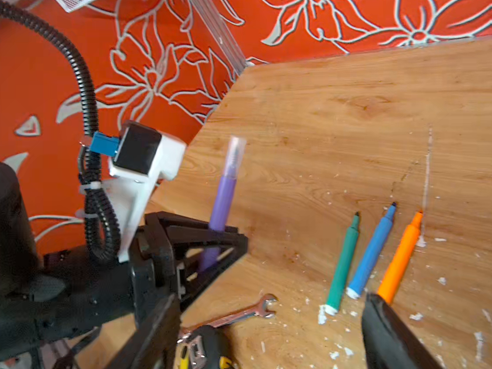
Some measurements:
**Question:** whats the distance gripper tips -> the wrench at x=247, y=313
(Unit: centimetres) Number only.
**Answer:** 33.3

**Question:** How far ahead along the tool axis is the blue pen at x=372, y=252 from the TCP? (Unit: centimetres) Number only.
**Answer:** 19.5

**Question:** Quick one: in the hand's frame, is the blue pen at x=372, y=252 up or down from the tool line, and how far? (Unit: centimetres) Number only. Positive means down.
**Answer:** 18.0

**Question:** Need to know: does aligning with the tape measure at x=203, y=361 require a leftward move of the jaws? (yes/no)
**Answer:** Yes.

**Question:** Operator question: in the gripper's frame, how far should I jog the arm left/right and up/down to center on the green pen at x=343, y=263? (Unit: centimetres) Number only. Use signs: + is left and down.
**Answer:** [-9.1, 19.8]

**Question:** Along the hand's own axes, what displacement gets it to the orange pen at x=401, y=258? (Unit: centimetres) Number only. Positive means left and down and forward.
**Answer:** [-15.0, 17.0, 17.7]

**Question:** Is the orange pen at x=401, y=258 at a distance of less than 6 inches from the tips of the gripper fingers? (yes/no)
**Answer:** No.

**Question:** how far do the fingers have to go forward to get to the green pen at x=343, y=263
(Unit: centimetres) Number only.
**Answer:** 19.6

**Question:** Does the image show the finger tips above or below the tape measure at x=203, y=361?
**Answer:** Above.

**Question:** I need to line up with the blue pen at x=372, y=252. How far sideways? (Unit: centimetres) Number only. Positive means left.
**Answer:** -12.3

